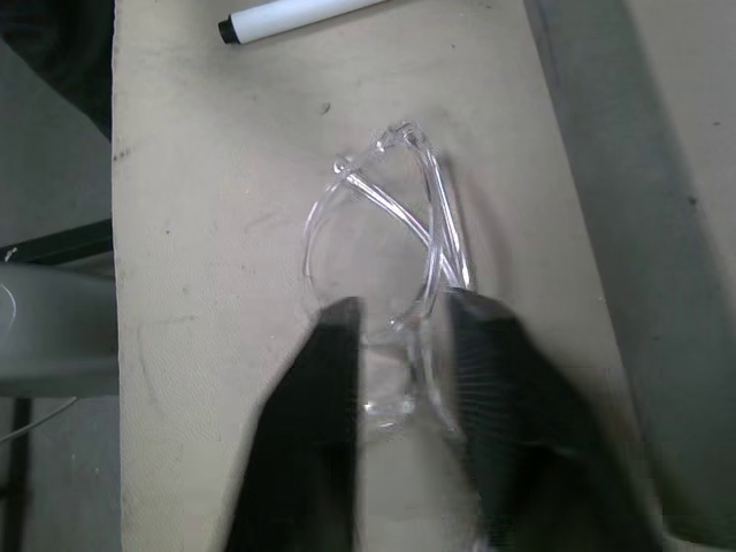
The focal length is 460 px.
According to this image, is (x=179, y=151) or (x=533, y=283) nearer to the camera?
(x=533, y=283)

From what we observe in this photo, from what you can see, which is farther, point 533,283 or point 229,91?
point 229,91

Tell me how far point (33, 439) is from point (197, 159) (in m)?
0.968

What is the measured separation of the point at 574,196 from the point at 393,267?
0.170ft

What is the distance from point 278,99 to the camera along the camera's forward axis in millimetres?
150

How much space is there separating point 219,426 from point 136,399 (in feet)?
0.090

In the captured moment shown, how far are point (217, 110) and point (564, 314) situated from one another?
0.412 ft

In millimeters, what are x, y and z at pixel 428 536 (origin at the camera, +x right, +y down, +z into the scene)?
(15, 59, 102)

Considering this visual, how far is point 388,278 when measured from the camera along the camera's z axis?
0.408 ft

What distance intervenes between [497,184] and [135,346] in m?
0.115

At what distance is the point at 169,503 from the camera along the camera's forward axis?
119mm

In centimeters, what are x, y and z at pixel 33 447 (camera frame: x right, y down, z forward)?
(-61.9, 32.5, 84.9)

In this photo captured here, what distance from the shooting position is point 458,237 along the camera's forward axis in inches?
4.84

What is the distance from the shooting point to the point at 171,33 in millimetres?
166

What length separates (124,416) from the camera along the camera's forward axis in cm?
12.9

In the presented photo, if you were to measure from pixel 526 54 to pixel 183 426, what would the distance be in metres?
0.147

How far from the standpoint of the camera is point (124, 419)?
0.129m

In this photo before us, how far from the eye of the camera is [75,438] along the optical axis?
2.745 feet

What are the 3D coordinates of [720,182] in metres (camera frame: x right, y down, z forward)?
(0.074, -0.019, 0.092)

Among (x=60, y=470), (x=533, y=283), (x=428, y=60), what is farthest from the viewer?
(x=60, y=470)

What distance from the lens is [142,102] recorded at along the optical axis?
0.160 meters

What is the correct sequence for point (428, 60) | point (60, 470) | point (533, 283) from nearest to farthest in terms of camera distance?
point (533, 283), point (428, 60), point (60, 470)

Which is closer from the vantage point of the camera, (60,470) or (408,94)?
(408,94)
